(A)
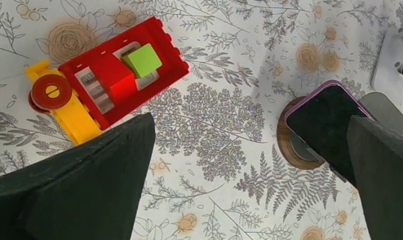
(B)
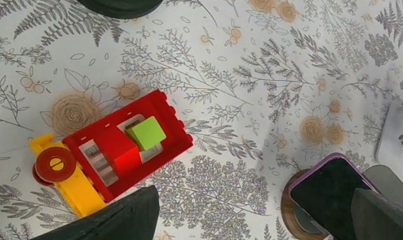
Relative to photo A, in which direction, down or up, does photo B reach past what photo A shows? up
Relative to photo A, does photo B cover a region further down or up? up
